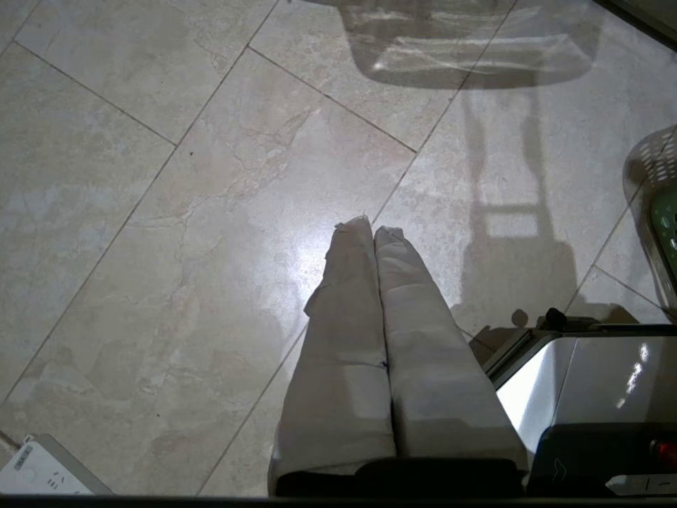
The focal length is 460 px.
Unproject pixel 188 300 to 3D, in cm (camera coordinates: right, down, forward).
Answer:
(-24.5, 7.5, 73.6)

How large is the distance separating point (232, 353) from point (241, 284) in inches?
4.42

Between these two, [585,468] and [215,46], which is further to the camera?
[215,46]

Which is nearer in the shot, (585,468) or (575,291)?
(585,468)

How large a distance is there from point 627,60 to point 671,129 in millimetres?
138

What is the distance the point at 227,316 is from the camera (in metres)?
0.735

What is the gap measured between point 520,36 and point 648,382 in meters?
0.591

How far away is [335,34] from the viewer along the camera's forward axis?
77.7cm

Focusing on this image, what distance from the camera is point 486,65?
2.560ft

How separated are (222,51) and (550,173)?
0.587m

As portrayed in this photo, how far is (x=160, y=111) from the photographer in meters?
0.758

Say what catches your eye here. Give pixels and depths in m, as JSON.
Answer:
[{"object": "small white tag", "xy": [662, 483], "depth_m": 0.486}]

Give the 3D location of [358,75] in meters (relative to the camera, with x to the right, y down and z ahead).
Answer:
(0.032, -0.300, 0.772)

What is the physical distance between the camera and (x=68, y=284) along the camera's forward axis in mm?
734

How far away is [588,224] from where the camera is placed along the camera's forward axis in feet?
2.496

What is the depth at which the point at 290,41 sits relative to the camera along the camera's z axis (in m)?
0.773

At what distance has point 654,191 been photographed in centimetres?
76.8
